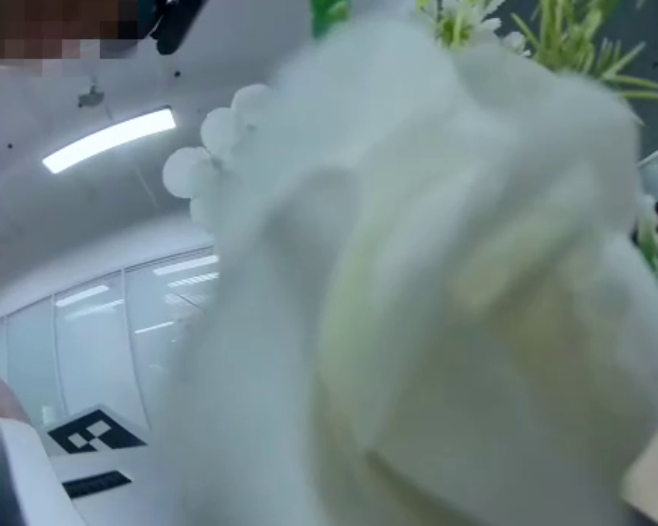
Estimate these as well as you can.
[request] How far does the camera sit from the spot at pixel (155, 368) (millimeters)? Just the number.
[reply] 1826
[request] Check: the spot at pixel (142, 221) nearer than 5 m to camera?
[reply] Yes.
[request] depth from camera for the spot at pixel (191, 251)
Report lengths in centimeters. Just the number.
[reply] 235.8
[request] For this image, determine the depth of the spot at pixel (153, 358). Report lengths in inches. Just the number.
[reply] 73.1
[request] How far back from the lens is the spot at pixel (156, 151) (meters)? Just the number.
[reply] 2.252
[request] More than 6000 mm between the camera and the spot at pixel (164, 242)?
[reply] No.
